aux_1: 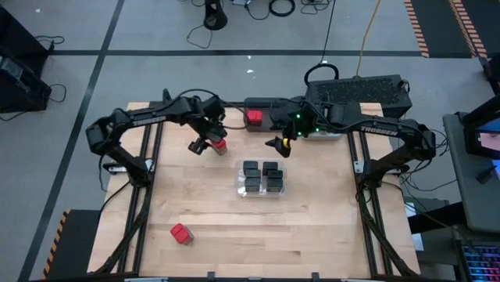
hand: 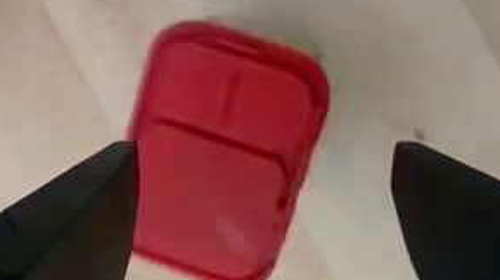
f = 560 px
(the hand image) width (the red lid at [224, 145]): 0.05 m
